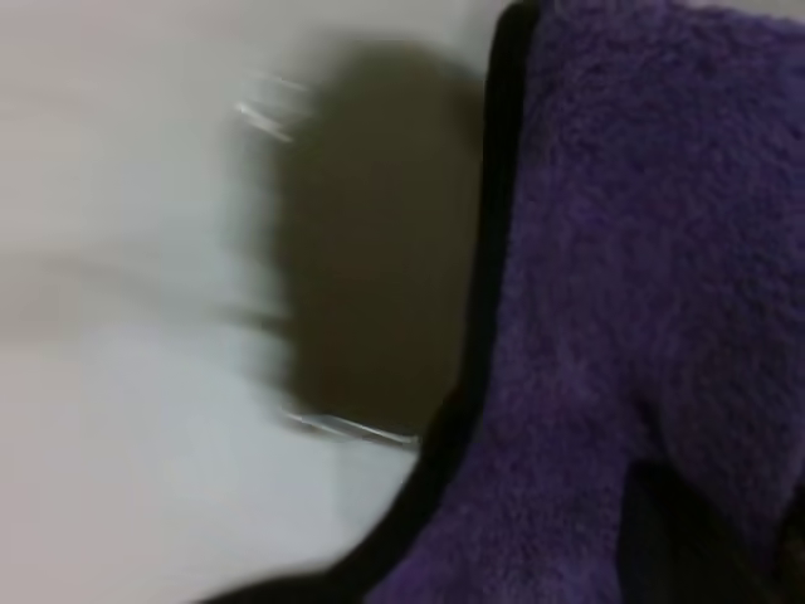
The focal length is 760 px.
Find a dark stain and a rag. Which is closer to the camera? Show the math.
Dark stain: at (372, 239), depth ≈ 15.1 cm
Rag: at (630, 313), depth ≈ 12.7 cm
Depths: 12.7 < 15.1
Closer: rag
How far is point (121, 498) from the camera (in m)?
0.168
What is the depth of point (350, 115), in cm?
14.7
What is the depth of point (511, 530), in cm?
14.4
